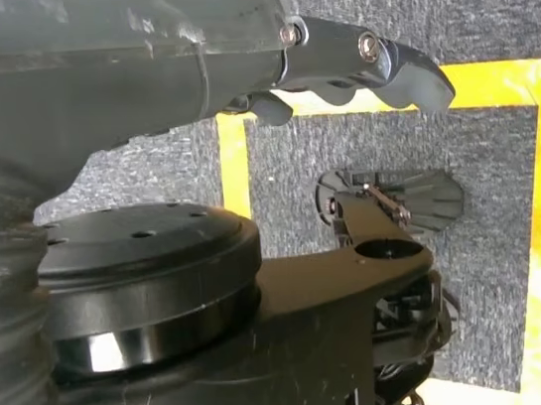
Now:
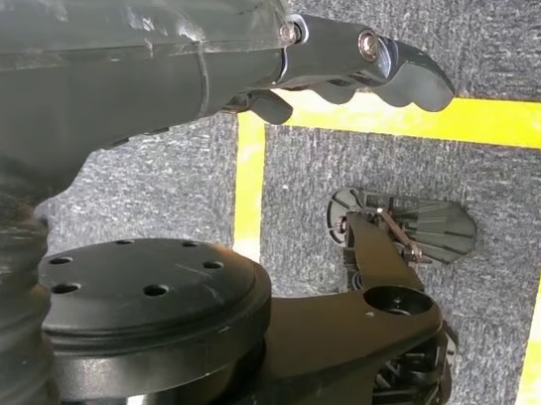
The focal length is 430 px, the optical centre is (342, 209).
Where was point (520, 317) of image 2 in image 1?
[516, 273]
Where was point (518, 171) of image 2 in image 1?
[496, 130]
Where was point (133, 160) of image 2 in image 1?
[117, 174]
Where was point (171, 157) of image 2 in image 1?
[154, 165]
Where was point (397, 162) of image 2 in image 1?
[377, 138]
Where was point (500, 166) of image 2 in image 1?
[478, 128]
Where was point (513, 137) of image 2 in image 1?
[487, 97]
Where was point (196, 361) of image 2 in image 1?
[190, 291]
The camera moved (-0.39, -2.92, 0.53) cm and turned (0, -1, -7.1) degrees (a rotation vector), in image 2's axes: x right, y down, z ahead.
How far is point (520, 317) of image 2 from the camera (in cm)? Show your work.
Match in image 1: (516, 273)
Lens distortion: small
Without the rotation = (516, 273) rotated by (0, 1, 7.1) degrees = (515, 295)
Parallax in y = 295 - 317 = -22 px
Pixels from centre = 295 - 209 = 86 px
Depth = (focal length · move down - pixels from centre · move ahead) / parallax = (430 · (-2.92) - 86 · 0.53) / (-22) = (-1255.6 - 45.58) / (-22) = -1301.18 / (-22) = 59.1 cm
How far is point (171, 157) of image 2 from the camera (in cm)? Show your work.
Match in image 1: (154, 165)
Lens distortion: small
Without the rotation = (154, 165) rotated by (0, 1, 7.1) degrees = (170, 143)
Parallax in y = 143 - 157 = -14 px
Pixels from centre = 143 - 209 = -66 px
Depth = (focal length · move down - pixels from centre · move ahead) / parallax = (430 · (-2.92) - (-66) · 0.53) / (-14) = (-1255.6 - (-34.98)) / (-14) = -1220.62 / (-14) = 87.2 cm
